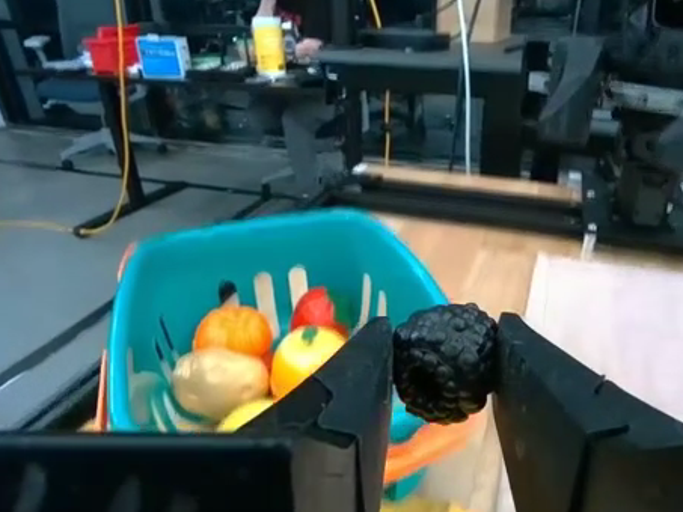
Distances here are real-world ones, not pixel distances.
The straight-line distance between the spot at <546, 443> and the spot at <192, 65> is 2.20 m.
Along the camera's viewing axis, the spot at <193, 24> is 3.27 m out.
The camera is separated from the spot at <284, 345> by 0.31 m.
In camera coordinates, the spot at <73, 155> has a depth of 3.49 m.
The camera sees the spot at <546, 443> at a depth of 0.07 m.
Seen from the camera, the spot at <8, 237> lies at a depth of 2.55 m.
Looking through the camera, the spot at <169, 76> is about 1.99 m away.
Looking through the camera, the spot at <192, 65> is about 2.03 m away.
